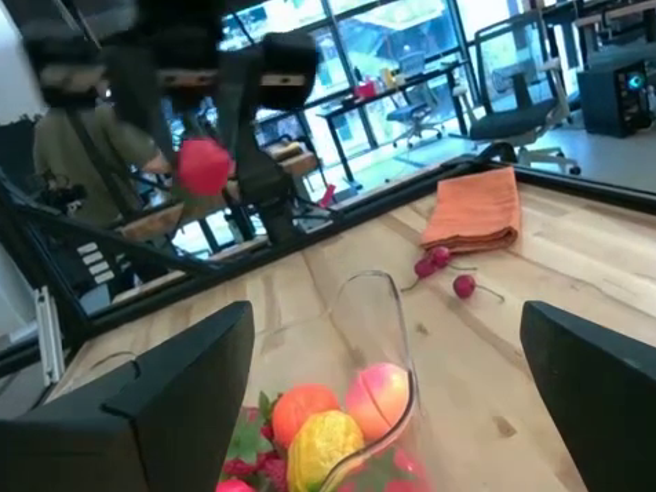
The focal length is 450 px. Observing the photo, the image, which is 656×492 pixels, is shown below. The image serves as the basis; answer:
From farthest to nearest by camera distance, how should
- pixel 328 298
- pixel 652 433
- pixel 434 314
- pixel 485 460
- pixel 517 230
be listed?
pixel 328 298
pixel 517 230
pixel 434 314
pixel 485 460
pixel 652 433

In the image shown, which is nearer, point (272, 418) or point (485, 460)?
point (485, 460)

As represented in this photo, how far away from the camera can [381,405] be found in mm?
292

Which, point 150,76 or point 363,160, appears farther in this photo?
point 363,160

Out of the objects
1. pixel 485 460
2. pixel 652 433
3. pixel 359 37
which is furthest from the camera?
pixel 359 37

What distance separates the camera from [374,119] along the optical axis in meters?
3.960

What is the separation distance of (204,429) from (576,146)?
3.901 metres

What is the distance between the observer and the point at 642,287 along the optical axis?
0.356 meters

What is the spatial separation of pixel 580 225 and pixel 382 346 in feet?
0.889

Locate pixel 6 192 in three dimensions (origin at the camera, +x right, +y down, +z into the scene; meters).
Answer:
(-0.466, -0.078, 0.678)

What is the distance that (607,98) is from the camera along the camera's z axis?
10.272ft

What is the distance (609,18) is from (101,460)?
393.3cm

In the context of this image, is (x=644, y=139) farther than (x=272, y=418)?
Yes

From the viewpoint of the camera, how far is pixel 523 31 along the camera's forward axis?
3.170m

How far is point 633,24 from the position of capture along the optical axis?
3.354 meters

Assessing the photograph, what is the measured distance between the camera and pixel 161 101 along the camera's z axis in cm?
28.6

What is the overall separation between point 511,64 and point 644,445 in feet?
12.050

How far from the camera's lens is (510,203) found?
0.587 m

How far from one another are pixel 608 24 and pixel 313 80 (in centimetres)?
412.5

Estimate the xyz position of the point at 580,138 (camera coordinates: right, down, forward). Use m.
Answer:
(2.059, -0.874, 3.492)

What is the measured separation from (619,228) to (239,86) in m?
0.405

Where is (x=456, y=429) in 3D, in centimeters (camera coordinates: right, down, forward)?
(8.9, 12.6, 30.2)

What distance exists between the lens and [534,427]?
0.278m
